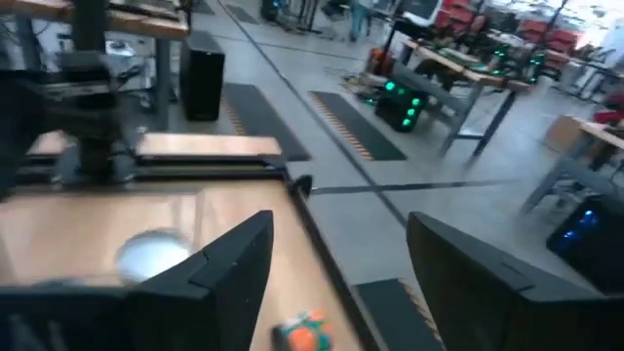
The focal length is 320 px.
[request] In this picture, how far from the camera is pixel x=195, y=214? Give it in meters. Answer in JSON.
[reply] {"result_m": 0.6}
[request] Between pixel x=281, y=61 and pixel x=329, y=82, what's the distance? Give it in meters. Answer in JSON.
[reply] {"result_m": 0.8}
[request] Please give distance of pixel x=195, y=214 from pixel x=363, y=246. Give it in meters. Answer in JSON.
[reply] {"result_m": 1.4}
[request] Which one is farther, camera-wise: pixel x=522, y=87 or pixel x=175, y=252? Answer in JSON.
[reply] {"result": "pixel x=522, y=87"}
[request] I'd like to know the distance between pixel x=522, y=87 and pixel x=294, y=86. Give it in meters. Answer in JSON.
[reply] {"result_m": 2.4}
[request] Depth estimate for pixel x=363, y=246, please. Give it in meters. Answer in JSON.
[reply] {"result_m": 1.8}
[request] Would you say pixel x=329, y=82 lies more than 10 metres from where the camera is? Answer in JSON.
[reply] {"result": false}
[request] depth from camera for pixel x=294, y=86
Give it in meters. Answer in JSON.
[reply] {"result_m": 3.9}
